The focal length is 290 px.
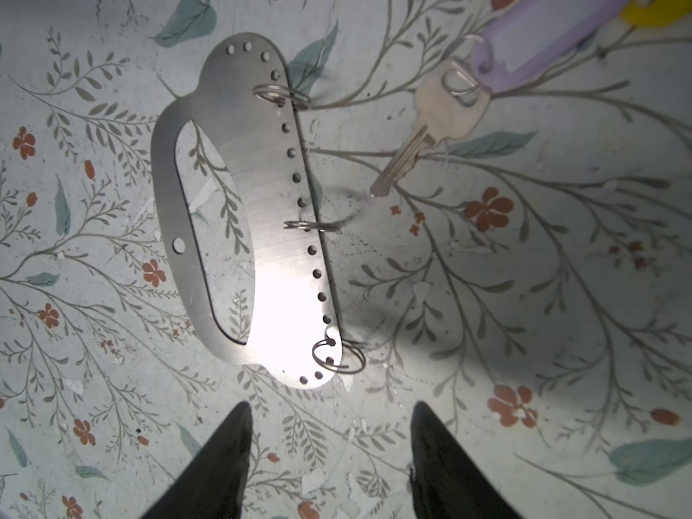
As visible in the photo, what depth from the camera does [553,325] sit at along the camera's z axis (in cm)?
11.5

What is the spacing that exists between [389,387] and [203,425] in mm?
108

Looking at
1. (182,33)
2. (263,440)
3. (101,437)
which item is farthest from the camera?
(101,437)

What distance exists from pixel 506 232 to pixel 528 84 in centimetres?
4.9

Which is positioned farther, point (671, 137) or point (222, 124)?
point (222, 124)

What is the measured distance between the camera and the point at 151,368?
0.533 feet

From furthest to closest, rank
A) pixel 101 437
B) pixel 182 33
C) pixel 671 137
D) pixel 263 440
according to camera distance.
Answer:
1. pixel 101 437
2. pixel 263 440
3. pixel 182 33
4. pixel 671 137

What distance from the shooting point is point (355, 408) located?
13.9 cm

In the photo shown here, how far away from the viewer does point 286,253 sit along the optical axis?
133 mm

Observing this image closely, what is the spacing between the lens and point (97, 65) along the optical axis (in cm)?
13.9

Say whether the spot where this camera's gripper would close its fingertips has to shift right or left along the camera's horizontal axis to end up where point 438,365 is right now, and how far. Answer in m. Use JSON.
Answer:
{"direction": "right", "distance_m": 0.043}

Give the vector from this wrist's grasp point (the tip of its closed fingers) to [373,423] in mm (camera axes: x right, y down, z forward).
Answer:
(16, 23, 42)

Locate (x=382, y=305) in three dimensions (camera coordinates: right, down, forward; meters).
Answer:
(0.016, 0.019, 0.128)

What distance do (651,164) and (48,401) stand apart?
334 mm

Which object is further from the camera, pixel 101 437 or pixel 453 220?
pixel 101 437

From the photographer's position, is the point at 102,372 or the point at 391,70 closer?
the point at 391,70

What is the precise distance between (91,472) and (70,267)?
0.431 feet

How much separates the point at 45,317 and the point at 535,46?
281 mm

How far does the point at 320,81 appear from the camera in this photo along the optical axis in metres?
0.118

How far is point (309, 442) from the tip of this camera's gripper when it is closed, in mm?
65

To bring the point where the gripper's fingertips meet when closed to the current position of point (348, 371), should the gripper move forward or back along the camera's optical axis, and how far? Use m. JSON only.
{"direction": "forward", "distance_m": 0.041}

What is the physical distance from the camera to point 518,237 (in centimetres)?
11.3

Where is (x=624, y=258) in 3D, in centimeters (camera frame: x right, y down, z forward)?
(9.8, 0.0, 10.7)

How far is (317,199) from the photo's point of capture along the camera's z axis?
0.415ft

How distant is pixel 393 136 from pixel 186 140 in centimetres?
9.7

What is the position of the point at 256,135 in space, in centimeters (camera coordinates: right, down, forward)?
(-4.0, -5.2, 12.7)

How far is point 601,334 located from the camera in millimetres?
112
